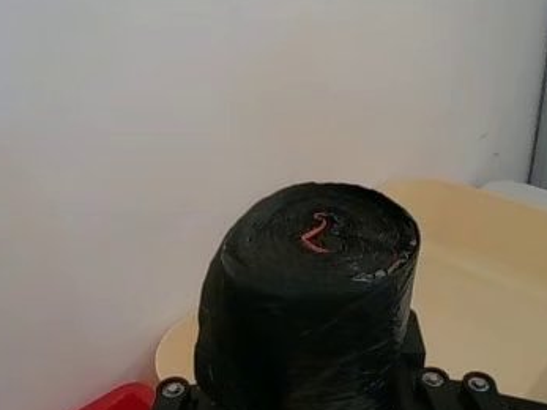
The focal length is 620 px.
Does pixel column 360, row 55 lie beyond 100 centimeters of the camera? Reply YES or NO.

NO

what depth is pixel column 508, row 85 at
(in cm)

Roughly 79 centimeters from the viewpoint.

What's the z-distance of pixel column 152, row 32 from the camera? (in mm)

About 377 millimeters from the camera.

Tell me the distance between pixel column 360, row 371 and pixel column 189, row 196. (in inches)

I get 12 inches.

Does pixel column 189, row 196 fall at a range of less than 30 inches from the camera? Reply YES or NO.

YES

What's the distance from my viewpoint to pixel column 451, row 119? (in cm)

That's 70 centimeters.

